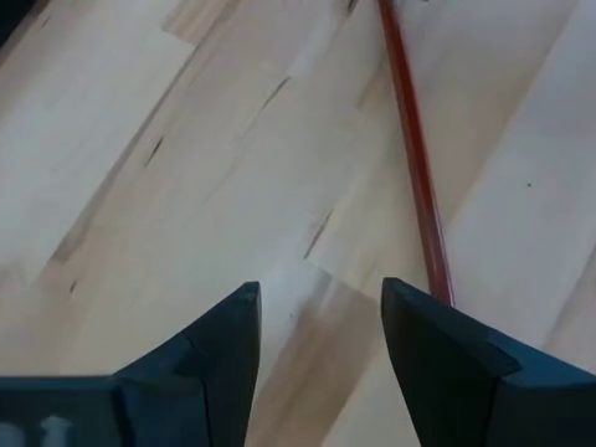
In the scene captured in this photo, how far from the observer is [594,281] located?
5.28 inches

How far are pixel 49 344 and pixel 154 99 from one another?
10.9cm

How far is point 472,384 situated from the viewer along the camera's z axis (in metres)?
0.065

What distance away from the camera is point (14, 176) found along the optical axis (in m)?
0.172

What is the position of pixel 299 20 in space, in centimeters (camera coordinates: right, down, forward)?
(0.1, -8.7, 17.2)

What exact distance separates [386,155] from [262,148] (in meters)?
0.048

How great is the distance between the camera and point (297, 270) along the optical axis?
0.484 feet

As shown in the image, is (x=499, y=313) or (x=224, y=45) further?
(x=224, y=45)

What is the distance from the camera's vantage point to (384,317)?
10.7cm

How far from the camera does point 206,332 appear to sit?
7.4cm

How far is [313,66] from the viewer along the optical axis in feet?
0.545

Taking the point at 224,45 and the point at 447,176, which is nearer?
the point at 447,176

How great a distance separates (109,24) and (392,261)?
0.549 feet

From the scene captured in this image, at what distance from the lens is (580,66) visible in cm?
15.2

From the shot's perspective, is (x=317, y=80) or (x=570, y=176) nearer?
(x=570, y=176)

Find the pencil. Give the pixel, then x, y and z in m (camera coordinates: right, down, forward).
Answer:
(415,162), at (0.043, -0.023, 0.151)

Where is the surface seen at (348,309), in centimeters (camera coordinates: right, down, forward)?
(1.8, 3.0, 14.2)

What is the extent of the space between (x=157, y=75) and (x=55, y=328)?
114mm
